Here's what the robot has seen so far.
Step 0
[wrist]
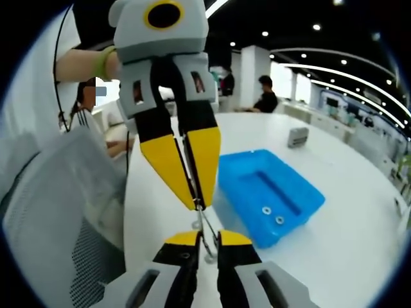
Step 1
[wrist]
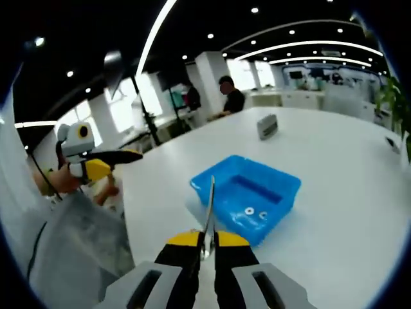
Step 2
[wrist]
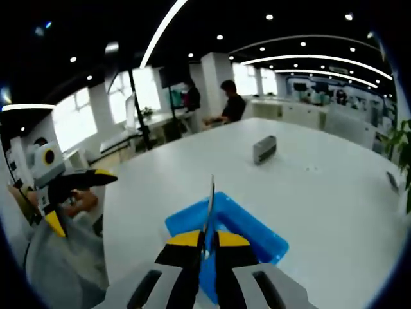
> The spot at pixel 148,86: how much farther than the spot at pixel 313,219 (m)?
Around 3.142 m
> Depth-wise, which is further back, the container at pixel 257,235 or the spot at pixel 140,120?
The spot at pixel 140,120
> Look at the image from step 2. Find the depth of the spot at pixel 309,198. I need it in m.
Around 0.252 m
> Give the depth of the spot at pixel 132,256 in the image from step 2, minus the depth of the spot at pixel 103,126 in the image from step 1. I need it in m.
-2.977 m
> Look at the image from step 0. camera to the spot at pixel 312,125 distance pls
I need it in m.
Around 1.974 m
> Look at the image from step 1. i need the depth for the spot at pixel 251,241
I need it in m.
Around 0.141 m
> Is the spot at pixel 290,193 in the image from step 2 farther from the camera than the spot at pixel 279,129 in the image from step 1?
Nope
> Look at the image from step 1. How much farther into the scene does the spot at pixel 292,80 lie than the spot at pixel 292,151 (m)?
Around 3.513 m
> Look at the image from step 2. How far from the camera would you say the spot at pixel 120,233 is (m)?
Around 0.244 m
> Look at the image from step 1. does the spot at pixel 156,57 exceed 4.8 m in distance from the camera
Nope
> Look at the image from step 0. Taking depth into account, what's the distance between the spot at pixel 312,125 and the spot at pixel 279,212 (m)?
Around 2.745 m
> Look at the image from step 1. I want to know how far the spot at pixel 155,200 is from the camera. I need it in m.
Around 0.317 m
